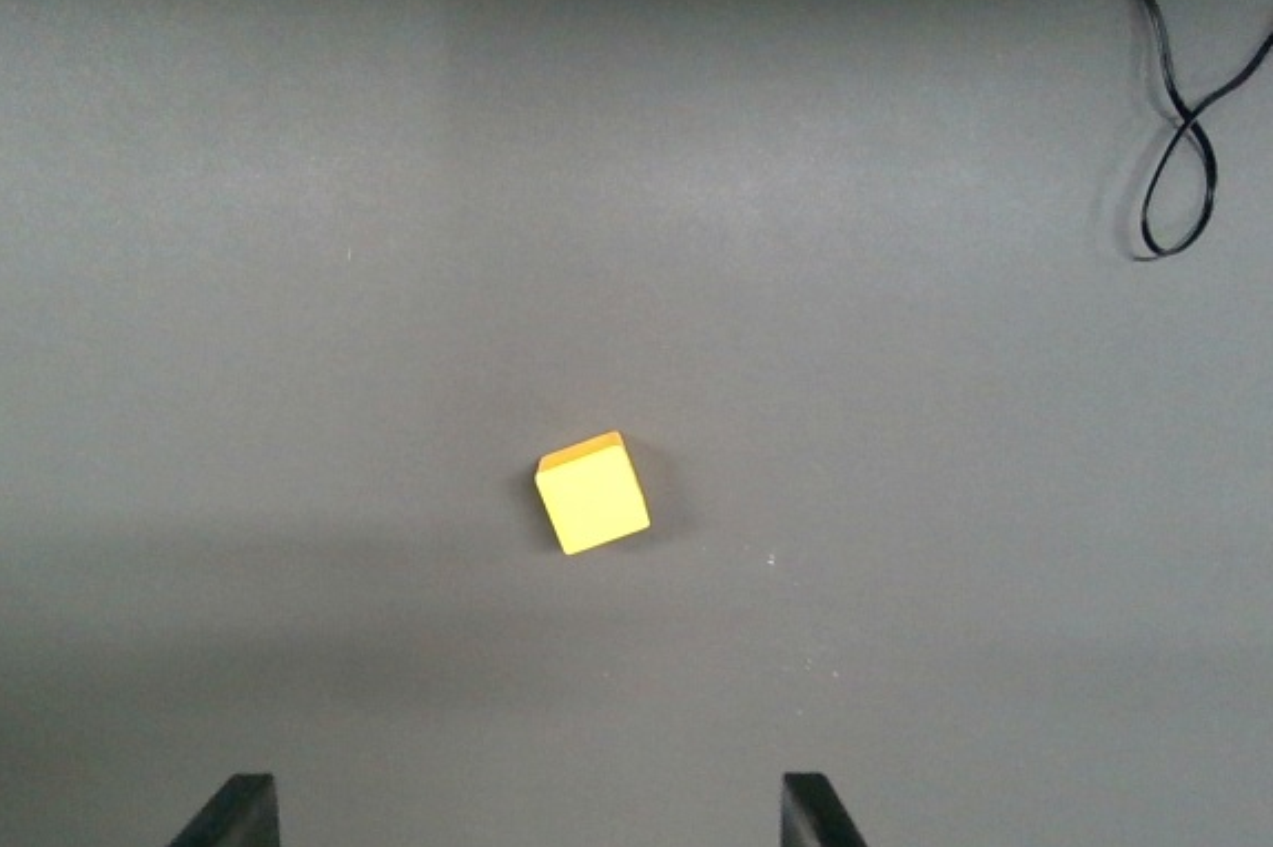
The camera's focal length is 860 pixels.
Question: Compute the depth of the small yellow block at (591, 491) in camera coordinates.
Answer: 0.472 meters.

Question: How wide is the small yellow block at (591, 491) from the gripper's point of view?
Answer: 0.051 meters.

